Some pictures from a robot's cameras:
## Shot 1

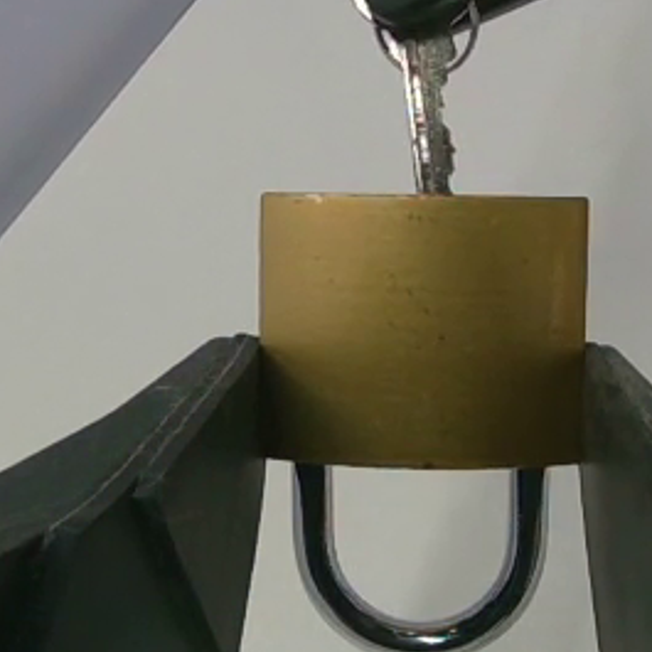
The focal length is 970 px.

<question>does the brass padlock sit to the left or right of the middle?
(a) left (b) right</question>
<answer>b</answer>
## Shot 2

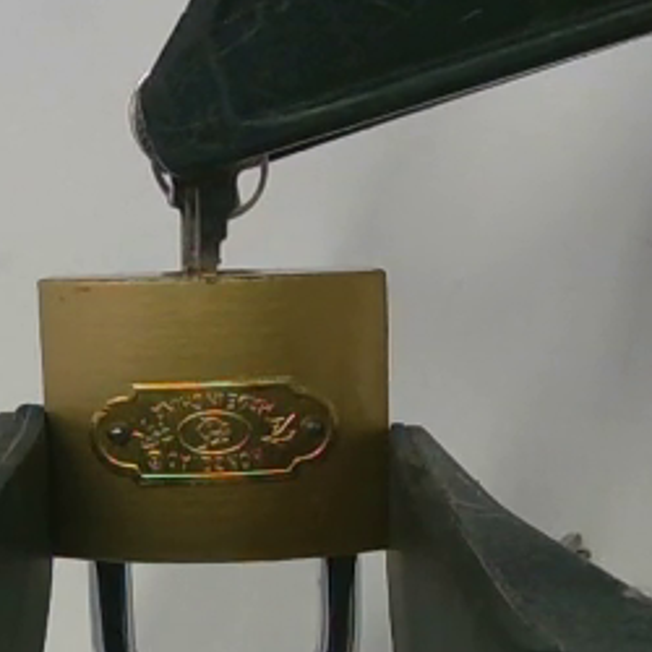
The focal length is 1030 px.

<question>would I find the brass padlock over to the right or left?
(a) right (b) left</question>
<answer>b</answer>
